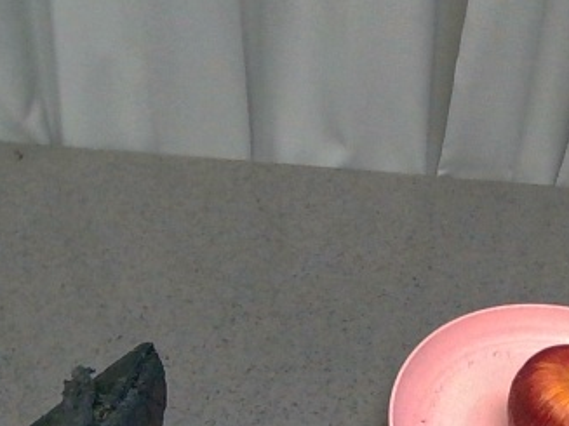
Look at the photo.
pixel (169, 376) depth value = 19 in
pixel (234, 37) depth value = 27 in
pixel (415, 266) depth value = 23 in
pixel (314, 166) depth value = 29 in
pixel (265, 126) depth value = 29 in
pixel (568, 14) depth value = 24 in
